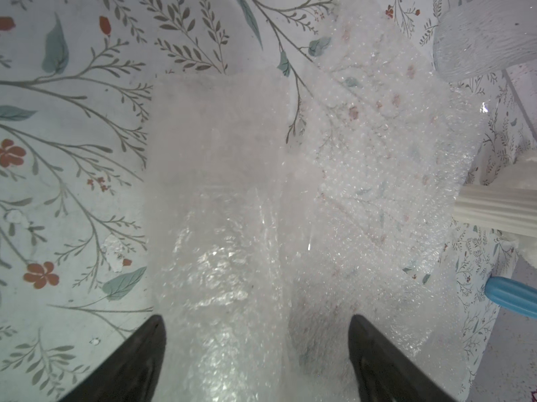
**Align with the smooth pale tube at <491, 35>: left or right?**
Right.

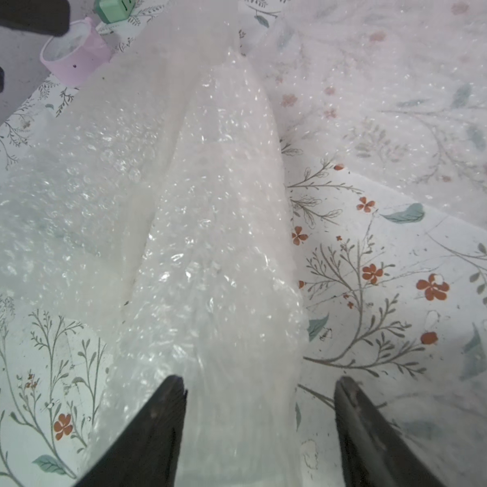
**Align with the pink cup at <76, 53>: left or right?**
Left.

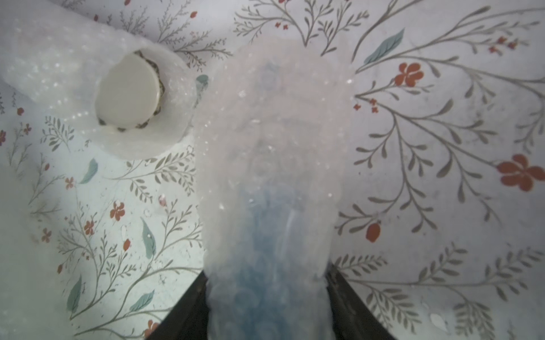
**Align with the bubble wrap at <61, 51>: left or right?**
Left.

